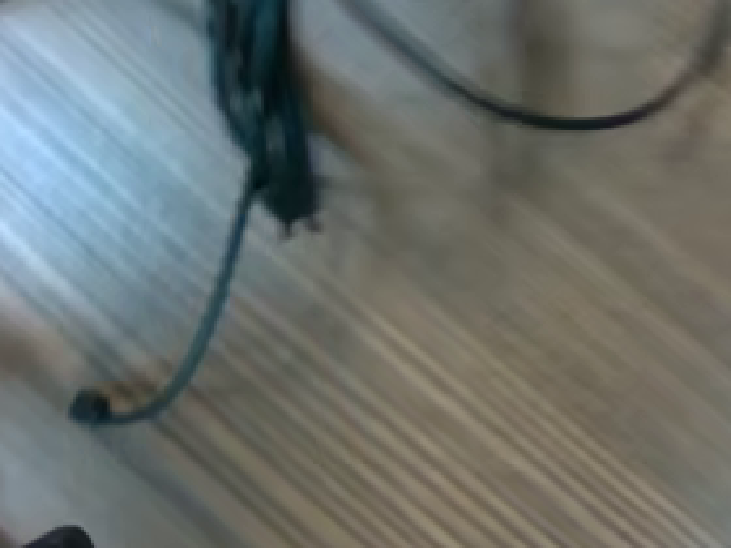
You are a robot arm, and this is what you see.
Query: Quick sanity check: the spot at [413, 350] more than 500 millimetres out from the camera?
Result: No
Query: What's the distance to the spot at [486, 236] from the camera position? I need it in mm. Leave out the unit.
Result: 272
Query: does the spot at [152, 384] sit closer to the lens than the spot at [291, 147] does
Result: No
